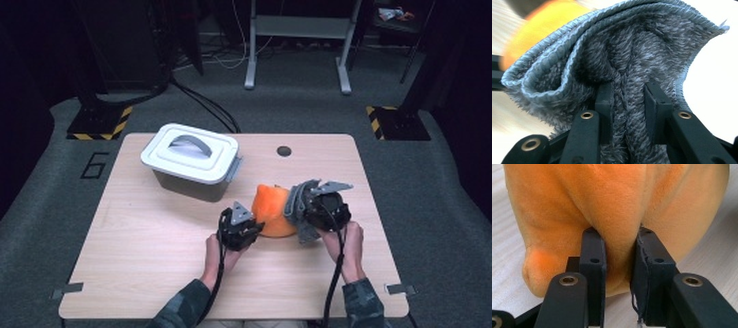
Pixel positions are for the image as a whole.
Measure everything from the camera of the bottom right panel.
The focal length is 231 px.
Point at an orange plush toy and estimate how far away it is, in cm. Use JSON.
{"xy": [606, 170], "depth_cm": 8.3}
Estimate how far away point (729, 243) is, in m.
0.186
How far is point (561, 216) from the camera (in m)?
0.097
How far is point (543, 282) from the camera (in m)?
0.100
